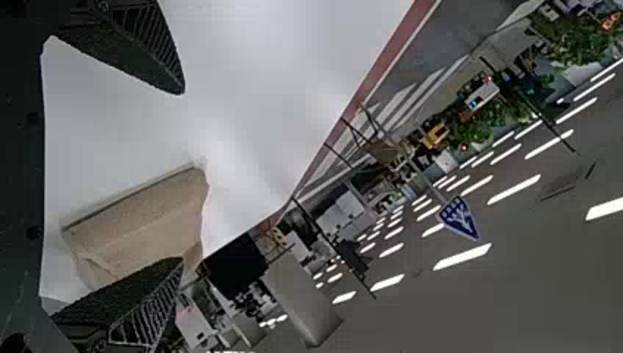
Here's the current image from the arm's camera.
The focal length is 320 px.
Query: How long is it, the blue sign, in feet?
Result: About 1.6 ft
